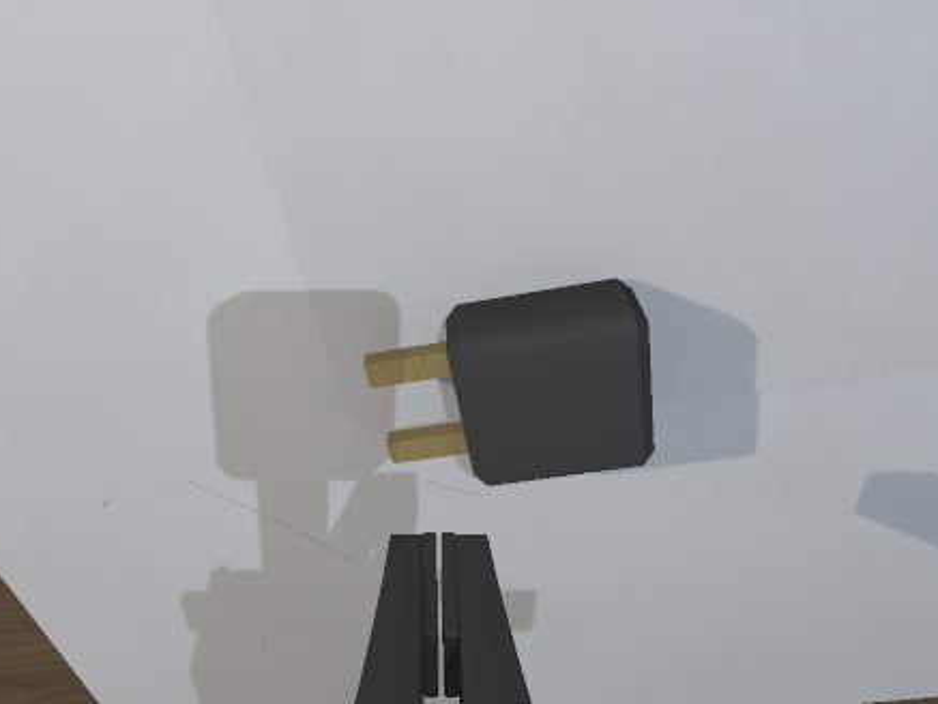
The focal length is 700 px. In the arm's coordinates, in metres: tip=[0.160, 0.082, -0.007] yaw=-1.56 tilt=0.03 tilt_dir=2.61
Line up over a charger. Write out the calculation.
Charger: at (535, 385)
Going straight down, the gripper lands at: (437, 355)
Error right in the image: about 0.020 m
Error up in the image: about -0.002 m
Image right, in the arm's axes = (cos(yaw), sin(yaw)) = (cos(-1.56), sin(-1.56)) = (0.011, -1.000)
Image up, in the arm's axes = (-sin(yaw), cos(yaw)) = (1.000, 0.011)
Move = error right * image right + error up * image up = 0.020 * (0.011, -1.000) + (-0.002) * (1.000, 0.011) = (-0.002, -0.020) m
New position = tip + move = (0.160, 0.082) + (-0.002, -0.020) = (0.158, 0.062) m
Length of the move = sqrt((-0.002)^2 + (-0.020)^2) = 0.02010 m
Already lined up (within 0.02 m)? 0.02010 >= 0.02, so no
